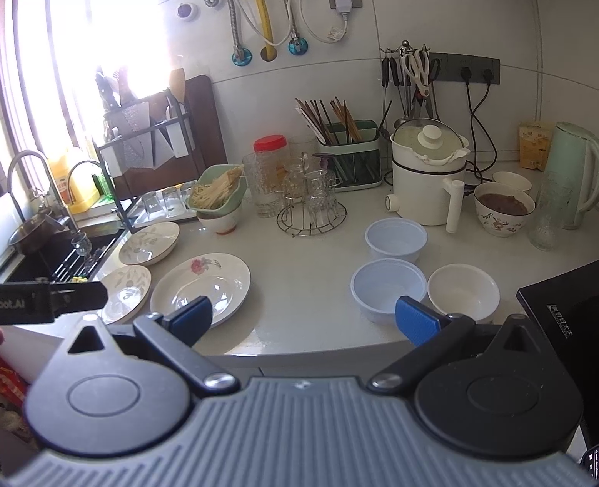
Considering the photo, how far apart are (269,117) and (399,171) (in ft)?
1.347

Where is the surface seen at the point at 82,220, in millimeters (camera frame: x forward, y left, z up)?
(962, 933, 86)

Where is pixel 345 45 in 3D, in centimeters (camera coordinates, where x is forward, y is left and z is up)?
(62.8, -12.2, 53.4)

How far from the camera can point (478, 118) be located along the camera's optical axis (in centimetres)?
71.7

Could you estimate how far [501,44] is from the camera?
0.558 metres

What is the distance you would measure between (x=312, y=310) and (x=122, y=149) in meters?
0.652

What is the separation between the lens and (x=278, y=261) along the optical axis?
1.888ft

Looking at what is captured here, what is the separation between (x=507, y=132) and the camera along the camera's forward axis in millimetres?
730

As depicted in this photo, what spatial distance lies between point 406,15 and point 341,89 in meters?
0.304

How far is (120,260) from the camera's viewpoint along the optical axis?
24.27 inches

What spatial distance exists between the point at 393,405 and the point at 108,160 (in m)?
0.855

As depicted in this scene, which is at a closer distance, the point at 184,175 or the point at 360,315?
the point at 360,315

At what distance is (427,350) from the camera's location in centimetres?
6.9

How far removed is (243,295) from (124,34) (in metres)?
0.863

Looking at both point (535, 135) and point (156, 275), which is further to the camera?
point (535, 135)

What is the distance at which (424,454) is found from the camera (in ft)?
0.113

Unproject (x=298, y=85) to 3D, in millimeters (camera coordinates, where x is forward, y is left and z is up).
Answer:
(699, 5, 434)

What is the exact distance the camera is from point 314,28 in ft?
1.965

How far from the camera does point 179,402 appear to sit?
1.87 inches

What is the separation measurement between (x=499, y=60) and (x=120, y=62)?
3.942 ft

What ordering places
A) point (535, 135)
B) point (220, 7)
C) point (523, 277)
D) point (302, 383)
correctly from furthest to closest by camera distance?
point (535, 135), point (220, 7), point (523, 277), point (302, 383)

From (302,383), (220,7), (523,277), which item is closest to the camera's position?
(302,383)

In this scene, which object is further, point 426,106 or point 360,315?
point 426,106
